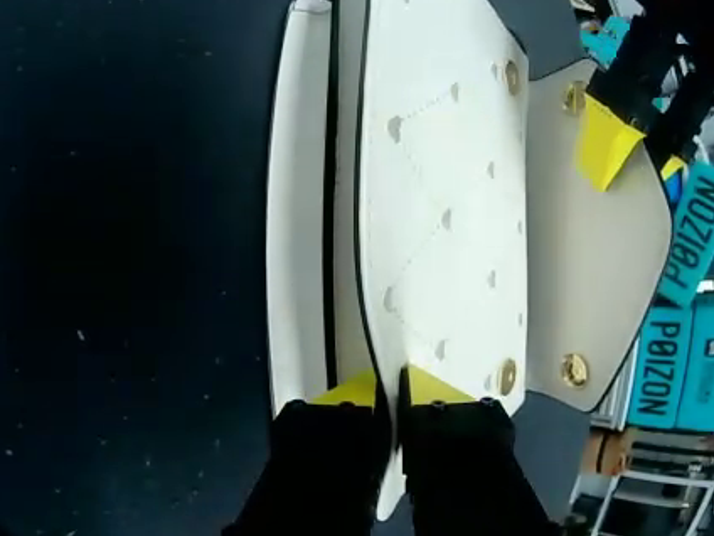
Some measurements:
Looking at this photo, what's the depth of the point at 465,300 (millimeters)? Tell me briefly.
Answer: About 135 mm.
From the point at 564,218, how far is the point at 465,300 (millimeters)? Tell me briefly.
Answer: Close to 81 mm.
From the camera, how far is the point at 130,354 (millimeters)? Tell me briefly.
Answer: Depth: 101 mm.
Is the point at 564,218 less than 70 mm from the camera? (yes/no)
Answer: no
